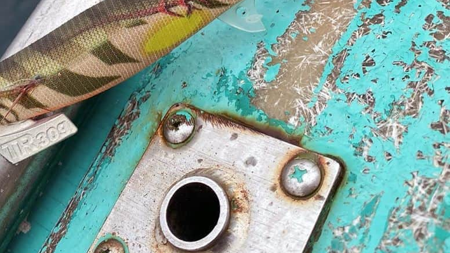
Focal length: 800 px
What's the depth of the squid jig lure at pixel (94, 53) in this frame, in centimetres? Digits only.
24
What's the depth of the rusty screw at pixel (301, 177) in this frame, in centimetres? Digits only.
21
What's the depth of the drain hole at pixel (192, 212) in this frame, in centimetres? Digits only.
23
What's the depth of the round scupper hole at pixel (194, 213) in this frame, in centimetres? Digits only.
23
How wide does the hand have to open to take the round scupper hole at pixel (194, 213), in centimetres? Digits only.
2
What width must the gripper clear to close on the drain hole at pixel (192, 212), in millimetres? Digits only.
17
